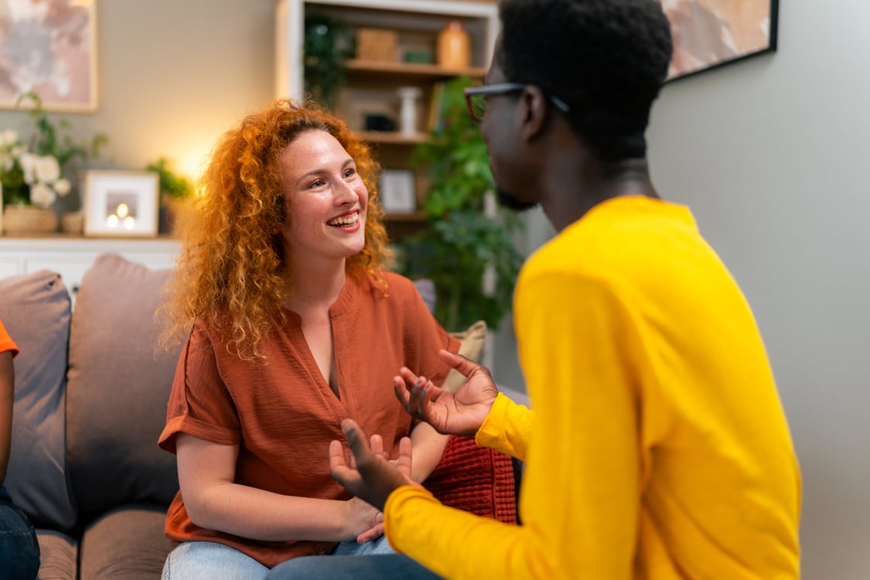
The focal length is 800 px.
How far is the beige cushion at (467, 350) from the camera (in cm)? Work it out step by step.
Edge pixels: (484, 321), (443, 388)
Real size ≈ 18.8 cm
Size in the image = √((484 - 443)² + (388 - 321)²) = 79 px
Distance from the camera = focal length · real size / size in the image = 800 · 18.8 / 79 = 190.4 cm
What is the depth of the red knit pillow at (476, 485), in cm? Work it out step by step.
Edge pixels: (423, 483), (517, 516)
Real size ≈ 19.3 cm
Size in the image = √((517 - 423)² + (516 - 483)²) = 100 px
Distance from the camera = focal length · real size / size in the image = 800 · 19.3 / 100 = 154.4 cm
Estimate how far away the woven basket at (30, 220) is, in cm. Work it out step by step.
Edge pixels: (3, 220), (58, 221)
Real size ≈ 24.5 cm
Size in the image = √((58 - 3)² + (221 - 220)²) = 55 px
Distance from the camera = focal length · real size / size in the image = 800 · 24.5 / 55 = 356.4 cm
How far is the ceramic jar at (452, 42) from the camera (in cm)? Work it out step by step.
Edge pixels: (453, 20), (453, 70)
Real size ≈ 24.8 cm
Size in the image = 70 - 20 = 50 px
Distance from the camera = focal length · real size / size in the image = 800 · 24.8 / 50 = 396.8 cm
